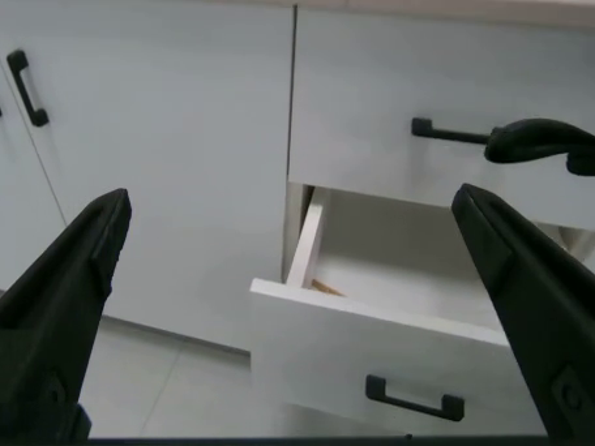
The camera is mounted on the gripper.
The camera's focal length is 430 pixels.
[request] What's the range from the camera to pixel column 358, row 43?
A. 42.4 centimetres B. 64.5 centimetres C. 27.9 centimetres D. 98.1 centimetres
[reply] A.
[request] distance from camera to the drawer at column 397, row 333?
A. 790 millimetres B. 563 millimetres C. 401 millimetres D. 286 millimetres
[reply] C.
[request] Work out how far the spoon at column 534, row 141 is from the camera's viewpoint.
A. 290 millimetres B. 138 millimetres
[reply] A.
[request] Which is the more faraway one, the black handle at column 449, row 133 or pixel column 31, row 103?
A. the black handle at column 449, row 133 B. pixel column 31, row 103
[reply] B.
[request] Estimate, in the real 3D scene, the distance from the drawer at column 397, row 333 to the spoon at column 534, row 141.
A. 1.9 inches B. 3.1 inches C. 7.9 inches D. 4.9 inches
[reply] C.
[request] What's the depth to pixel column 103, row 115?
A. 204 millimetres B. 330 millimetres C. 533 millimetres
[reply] C.
